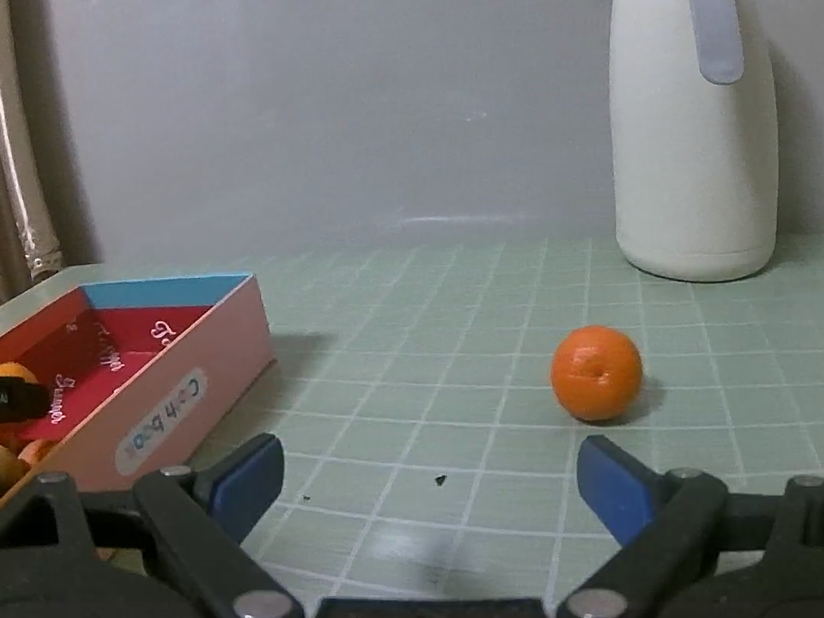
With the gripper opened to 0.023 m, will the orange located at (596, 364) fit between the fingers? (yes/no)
No.
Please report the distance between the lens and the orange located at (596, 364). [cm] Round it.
23 cm.
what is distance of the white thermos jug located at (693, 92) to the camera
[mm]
312 mm.
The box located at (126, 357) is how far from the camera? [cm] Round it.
38 cm.
